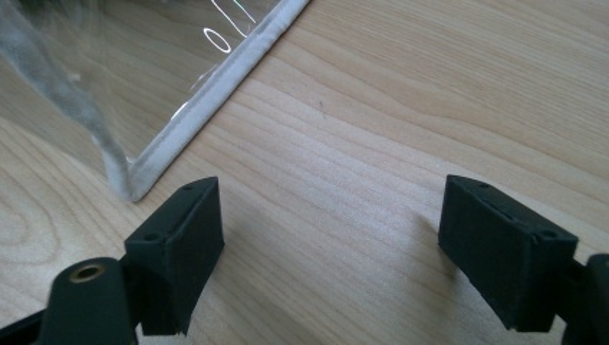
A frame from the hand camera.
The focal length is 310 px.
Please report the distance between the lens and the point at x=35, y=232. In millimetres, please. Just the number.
110

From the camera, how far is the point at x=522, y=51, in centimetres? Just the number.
15.3

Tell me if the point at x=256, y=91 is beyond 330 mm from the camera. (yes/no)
no

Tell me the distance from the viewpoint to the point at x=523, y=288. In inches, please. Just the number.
2.5

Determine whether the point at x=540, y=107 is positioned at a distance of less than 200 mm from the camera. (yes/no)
yes

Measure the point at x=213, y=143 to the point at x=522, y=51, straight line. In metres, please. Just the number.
0.155

